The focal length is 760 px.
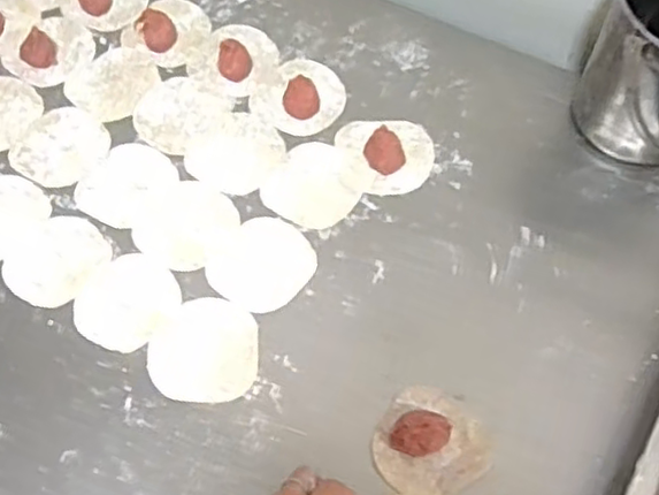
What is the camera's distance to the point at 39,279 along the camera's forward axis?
1.891 ft

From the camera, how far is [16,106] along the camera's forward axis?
25.81 inches

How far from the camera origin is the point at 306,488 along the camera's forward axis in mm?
474

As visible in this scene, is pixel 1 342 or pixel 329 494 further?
pixel 1 342

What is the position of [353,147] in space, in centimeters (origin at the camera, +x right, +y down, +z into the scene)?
(2.0, -8.5, 65.9)

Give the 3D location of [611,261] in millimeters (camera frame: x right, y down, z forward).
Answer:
(224, 12, 628)

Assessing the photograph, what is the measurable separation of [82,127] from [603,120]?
45.0 cm

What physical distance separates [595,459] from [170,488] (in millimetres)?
298

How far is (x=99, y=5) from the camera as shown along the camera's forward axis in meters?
0.71

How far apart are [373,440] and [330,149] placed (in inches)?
10.04

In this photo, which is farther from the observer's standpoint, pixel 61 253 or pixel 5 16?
pixel 5 16

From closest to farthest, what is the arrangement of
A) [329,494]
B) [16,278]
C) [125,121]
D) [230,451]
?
[329,494]
[230,451]
[16,278]
[125,121]

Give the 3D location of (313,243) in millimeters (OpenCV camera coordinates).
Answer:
(-13, -3, 608)

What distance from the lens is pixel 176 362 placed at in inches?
21.67

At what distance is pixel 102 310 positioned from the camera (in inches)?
22.34

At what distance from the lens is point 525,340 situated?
58.3cm

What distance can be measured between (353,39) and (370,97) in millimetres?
71

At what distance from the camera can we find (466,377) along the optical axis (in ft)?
1.85

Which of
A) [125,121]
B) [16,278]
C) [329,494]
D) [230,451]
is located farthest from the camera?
[125,121]

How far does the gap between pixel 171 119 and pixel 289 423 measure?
0.29 m

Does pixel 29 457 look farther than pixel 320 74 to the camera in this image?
No

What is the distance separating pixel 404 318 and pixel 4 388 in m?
0.30

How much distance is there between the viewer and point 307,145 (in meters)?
0.66
